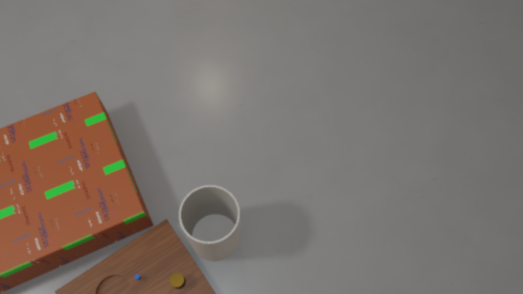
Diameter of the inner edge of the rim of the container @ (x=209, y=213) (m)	0.059
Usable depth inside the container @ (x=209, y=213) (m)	0.096
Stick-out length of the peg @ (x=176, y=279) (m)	0.017
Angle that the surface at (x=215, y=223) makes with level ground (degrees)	0
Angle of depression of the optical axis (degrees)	64
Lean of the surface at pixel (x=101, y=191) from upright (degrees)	90
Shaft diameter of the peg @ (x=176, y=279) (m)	0.016
